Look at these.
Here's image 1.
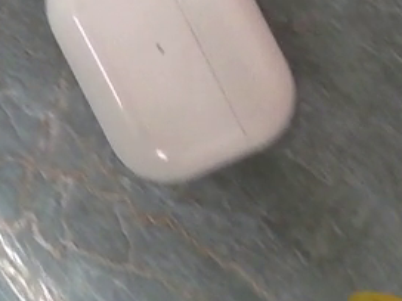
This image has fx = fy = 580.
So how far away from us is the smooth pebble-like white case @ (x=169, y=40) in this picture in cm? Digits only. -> 12.2
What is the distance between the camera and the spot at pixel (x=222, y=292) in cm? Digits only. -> 15.5
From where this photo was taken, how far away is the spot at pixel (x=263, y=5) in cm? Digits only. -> 14.0
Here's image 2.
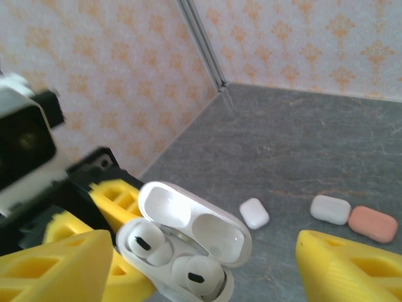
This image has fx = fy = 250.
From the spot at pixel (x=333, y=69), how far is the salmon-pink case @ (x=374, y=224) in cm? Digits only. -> 39.0
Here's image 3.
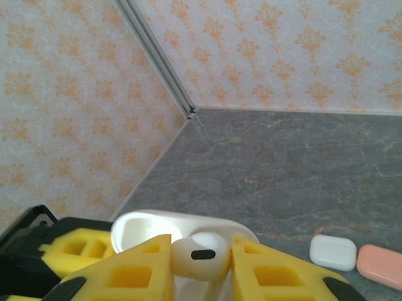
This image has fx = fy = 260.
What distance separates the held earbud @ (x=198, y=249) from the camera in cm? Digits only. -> 8.2
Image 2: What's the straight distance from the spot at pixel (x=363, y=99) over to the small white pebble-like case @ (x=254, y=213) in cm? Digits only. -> 38.0
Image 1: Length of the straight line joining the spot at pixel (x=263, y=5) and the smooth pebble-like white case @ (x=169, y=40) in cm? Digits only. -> 3.1
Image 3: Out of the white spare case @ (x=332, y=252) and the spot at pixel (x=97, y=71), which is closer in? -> white spare case @ (x=332, y=252)
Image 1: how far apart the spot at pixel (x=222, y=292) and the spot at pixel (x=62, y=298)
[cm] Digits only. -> 4.3
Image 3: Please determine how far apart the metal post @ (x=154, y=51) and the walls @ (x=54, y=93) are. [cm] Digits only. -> 29.7
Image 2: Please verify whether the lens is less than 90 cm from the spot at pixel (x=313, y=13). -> Yes
